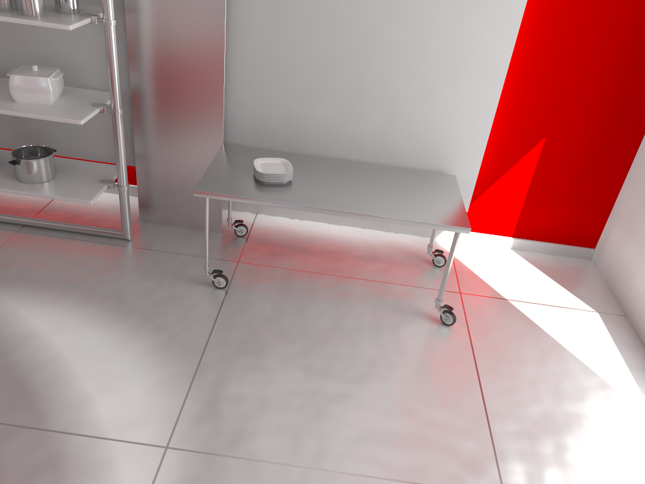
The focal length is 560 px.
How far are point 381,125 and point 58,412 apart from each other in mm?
2436

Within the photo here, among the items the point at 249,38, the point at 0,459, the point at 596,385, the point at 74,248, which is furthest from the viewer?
the point at 74,248

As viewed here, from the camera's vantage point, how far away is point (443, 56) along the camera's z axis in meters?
3.34

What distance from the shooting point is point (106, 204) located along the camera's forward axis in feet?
13.8

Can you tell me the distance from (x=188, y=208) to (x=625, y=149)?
121 inches

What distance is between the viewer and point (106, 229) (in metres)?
3.80

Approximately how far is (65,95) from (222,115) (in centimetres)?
96

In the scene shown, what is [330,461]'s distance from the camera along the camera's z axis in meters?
2.50

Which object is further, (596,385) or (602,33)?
(602,33)

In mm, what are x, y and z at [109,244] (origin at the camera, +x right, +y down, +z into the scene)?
(-1430, 15, 3757)

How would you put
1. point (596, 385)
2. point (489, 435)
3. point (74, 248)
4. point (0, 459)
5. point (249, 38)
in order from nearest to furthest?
point (0, 459)
point (489, 435)
point (596, 385)
point (249, 38)
point (74, 248)

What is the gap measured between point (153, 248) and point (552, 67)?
2.88 metres

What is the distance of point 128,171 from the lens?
4.26 meters

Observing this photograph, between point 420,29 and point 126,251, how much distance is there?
2.33 meters

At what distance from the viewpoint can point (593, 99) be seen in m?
3.69

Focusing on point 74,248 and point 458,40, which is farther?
point 74,248

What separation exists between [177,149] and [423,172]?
164 cm

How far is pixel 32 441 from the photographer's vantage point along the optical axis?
7.94 feet

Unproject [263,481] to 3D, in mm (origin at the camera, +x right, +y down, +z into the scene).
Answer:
(-251, 1021, 2380)

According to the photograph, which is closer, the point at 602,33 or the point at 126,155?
the point at 602,33

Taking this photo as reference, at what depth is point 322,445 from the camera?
2568 millimetres

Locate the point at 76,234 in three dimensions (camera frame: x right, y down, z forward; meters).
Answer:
(-1.68, -0.05, 3.81)

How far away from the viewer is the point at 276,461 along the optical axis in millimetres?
2470
